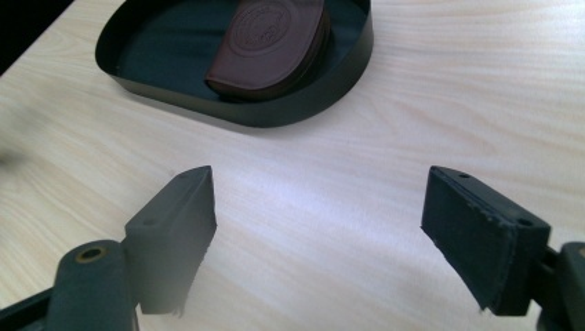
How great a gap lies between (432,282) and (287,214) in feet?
0.291

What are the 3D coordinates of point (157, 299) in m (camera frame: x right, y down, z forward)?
(-0.032, 0.032, 0.070)

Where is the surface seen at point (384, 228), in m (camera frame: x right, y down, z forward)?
(0.052, 0.036, 0.169)

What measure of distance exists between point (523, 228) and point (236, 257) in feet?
0.516

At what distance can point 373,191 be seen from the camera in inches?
7.12

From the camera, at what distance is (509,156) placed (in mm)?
165

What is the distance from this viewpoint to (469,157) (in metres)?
0.172

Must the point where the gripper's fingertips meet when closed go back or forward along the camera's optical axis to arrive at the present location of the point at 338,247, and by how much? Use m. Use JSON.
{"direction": "forward", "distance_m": 0.060}

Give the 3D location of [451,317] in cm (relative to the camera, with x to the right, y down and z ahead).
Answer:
(7.6, 7.3, 14.2)

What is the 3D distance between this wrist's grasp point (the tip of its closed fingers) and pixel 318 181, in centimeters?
8.3

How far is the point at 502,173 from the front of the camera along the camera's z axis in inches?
6.40

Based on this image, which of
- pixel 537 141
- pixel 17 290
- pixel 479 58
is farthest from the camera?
pixel 17 290

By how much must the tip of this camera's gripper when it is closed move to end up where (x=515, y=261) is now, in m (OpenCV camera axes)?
(0.040, 0.014, -0.048)

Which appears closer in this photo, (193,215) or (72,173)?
(193,215)

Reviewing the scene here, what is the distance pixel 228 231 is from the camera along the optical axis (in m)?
0.199

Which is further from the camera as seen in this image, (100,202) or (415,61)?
(100,202)

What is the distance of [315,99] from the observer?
206 mm

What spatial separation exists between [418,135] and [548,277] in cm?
13.5

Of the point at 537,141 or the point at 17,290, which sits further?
the point at 17,290

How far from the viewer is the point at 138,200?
0.773 feet

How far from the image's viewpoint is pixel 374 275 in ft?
0.523

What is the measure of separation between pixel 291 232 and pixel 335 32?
0.169 m

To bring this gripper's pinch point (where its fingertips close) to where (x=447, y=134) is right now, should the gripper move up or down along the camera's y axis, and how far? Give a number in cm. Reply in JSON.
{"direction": "up", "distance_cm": 2.5}

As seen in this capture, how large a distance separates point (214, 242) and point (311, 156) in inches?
3.37

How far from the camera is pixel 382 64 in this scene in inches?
8.71

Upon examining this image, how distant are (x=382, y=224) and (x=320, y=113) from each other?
0.091m

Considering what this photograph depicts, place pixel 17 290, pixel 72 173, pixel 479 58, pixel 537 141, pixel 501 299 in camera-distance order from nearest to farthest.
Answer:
pixel 501 299, pixel 537 141, pixel 479 58, pixel 17 290, pixel 72 173
